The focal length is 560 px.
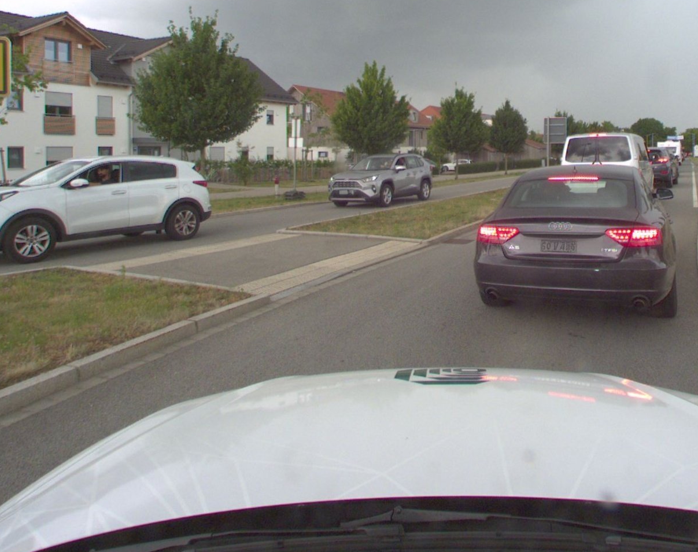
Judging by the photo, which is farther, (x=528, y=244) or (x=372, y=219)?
(x=372, y=219)

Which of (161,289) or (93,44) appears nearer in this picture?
(161,289)

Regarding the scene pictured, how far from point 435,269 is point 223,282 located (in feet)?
8.88

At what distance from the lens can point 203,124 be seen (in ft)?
65.0

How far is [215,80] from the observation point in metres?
19.9

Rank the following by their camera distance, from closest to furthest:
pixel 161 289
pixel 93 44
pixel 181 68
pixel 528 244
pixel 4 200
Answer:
pixel 528 244, pixel 161 289, pixel 4 200, pixel 181 68, pixel 93 44

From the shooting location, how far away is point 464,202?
16922 millimetres

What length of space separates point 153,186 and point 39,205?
1.95 m

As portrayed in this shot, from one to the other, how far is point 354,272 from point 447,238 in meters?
3.16

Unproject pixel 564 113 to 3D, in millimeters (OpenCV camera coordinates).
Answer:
(28225, -20588, 68107)

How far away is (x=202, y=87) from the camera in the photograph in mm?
20030

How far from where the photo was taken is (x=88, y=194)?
32.8ft

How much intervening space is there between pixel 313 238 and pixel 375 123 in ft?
64.2

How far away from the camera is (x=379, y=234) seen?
10.5 metres

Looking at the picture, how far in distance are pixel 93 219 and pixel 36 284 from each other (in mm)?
2974

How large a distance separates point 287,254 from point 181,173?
12.4 ft

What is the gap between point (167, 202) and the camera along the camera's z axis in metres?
11.1

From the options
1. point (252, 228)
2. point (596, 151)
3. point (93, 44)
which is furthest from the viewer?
point (93, 44)

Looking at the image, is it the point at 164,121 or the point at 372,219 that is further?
the point at 164,121

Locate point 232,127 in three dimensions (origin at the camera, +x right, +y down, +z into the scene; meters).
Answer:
(-4.17, -5.30, 20.54)

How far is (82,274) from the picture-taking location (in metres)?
7.99

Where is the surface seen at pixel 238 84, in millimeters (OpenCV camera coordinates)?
(-3963, -6831, 20215)

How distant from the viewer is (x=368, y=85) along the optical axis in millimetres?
29457
